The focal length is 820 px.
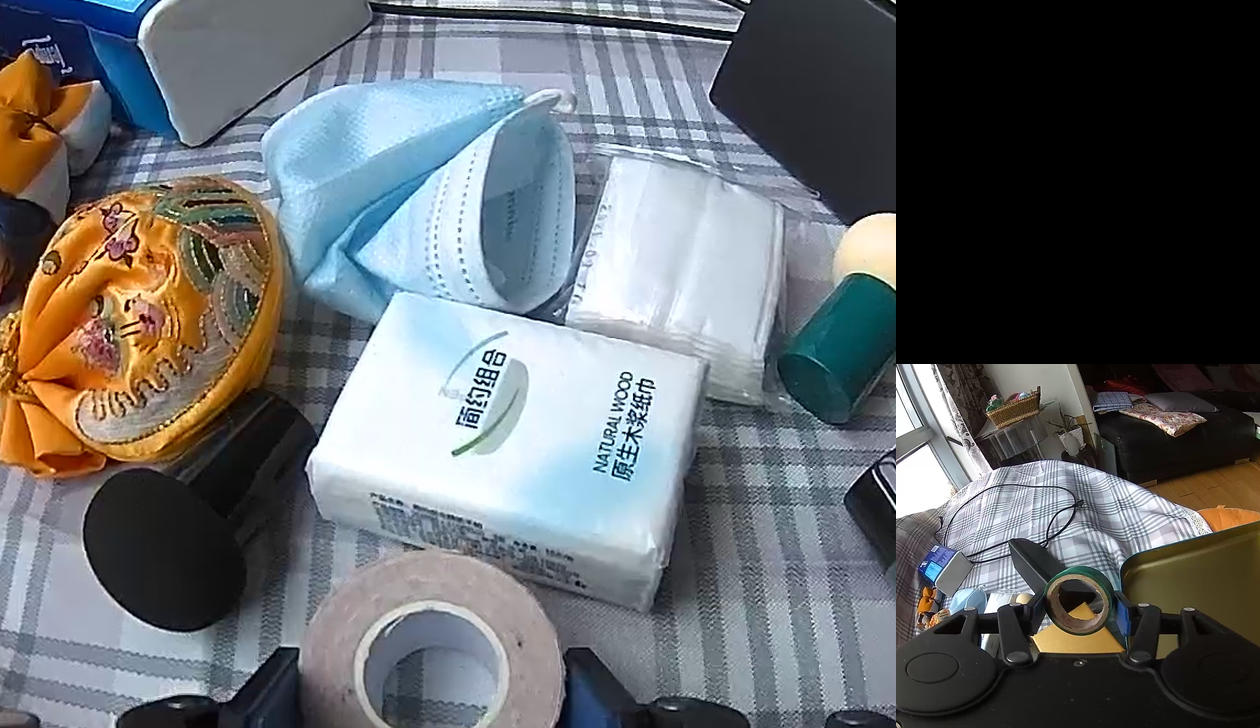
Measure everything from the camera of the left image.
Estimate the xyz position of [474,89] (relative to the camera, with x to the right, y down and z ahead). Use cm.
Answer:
(0.7, -7.1, 20.6)

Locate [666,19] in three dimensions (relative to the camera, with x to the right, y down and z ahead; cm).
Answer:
(8.4, -13.7, 29.6)

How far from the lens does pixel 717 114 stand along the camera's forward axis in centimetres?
26.0

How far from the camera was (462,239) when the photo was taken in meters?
0.178

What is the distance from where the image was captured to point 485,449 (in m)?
0.156

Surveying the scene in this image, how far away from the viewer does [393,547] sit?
0.571 feet

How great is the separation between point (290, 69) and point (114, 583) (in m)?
0.198

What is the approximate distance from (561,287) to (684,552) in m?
0.071

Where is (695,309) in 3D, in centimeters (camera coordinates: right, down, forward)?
(5.6, -1.3, 18.0)

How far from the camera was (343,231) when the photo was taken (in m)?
0.193

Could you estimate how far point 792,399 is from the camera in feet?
0.623

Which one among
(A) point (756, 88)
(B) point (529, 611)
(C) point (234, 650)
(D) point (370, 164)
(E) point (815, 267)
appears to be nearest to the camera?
(B) point (529, 611)

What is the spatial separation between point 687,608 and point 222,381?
110 millimetres

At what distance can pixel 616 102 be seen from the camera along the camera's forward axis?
0.867ft

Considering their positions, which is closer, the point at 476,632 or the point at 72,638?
the point at 476,632

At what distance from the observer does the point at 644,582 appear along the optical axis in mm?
145

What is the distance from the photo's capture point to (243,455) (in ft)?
0.548

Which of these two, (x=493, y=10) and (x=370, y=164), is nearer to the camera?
(x=370, y=164)

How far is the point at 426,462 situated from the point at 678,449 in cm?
4.8

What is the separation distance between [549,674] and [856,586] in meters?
0.079

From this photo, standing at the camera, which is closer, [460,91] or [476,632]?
[476,632]

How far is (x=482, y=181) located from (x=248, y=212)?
0.055 metres

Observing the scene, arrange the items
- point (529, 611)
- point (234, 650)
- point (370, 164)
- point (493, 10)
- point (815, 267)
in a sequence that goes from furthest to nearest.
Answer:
point (493, 10), point (815, 267), point (370, 164), point (234, 650), point (529, 611)
